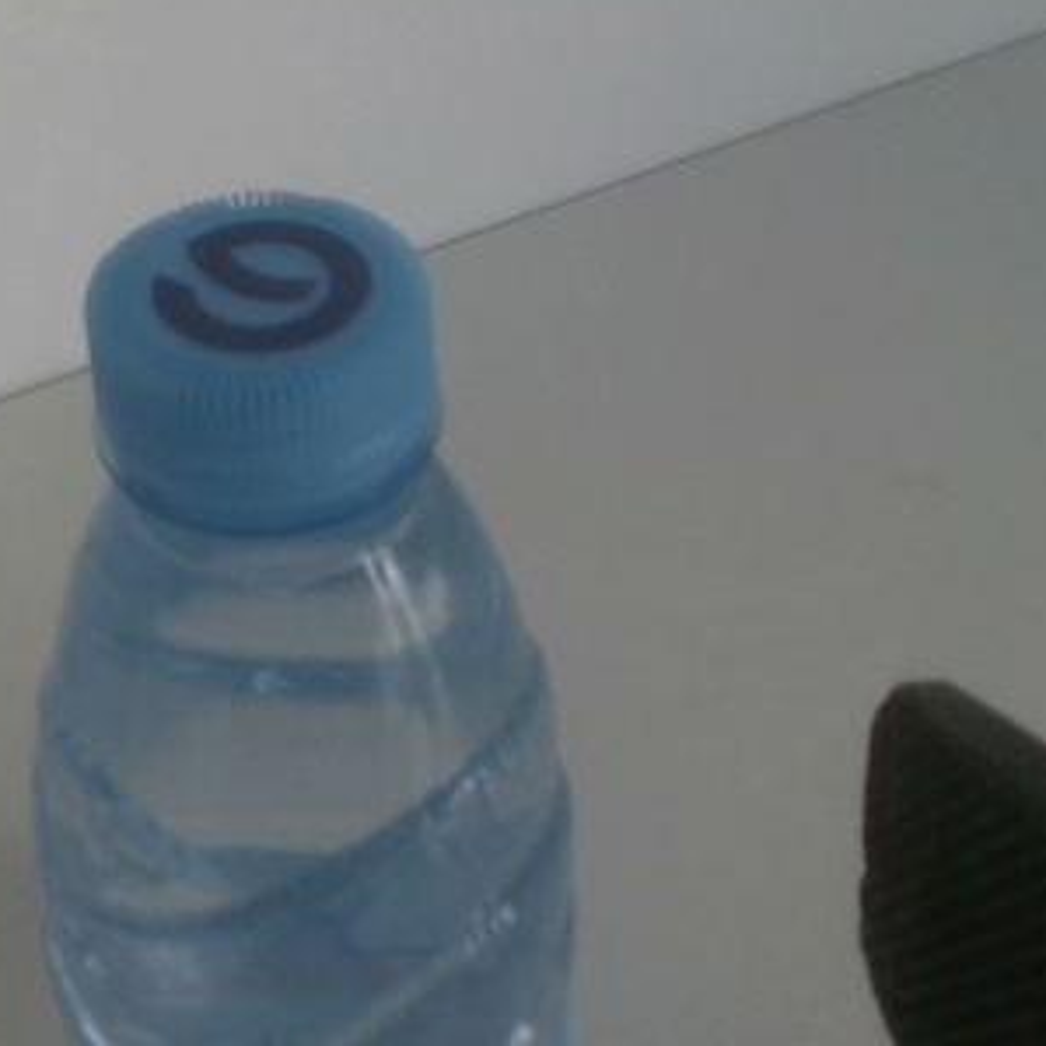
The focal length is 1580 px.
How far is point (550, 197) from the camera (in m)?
0.448
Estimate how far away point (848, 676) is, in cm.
31.7
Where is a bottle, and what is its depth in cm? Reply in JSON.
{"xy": [418, 925], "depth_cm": 27.7}
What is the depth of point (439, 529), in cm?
35.4
